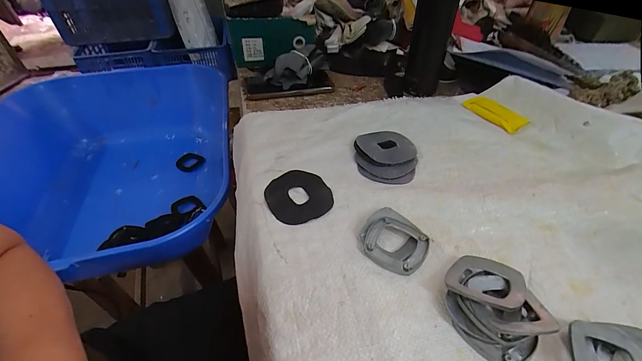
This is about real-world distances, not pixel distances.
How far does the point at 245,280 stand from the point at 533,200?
351 mm

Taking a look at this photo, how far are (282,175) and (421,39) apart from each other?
383 mm

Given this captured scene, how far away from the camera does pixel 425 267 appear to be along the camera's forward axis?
0.31 m

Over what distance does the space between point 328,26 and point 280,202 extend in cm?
55.6

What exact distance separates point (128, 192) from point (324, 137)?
554 millimetres

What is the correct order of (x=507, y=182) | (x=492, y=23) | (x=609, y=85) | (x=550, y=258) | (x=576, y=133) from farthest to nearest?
(x=492, y=23)
(x=609, y=85)
(x=576, y=133)
(x=507, y=182)
(x=550, y=258)

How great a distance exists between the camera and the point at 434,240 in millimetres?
333

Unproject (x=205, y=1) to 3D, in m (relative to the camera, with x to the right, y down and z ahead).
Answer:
(-0.616, -0.954, 1.631)

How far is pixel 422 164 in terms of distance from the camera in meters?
0.43

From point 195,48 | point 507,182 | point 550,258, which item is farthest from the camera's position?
point 195,48

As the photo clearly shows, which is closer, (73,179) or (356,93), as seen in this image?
(356,93)

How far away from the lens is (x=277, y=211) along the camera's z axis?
355mm

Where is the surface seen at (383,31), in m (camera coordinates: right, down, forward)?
(0.147, -0.349, 0.719)

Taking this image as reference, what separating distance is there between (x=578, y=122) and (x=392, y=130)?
0.932 ft

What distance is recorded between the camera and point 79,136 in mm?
811

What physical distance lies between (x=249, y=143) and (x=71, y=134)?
2.130 ft

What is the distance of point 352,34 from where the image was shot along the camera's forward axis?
774 mm

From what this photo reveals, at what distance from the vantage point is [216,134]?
860 millimetres

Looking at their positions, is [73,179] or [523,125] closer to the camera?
[523,125]

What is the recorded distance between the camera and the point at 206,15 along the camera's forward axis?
165.5 cm

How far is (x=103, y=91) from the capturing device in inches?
32.07

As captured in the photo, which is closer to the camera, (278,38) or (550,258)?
(550,258)

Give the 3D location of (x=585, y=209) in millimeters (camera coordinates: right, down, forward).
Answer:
(310, 34, 359)
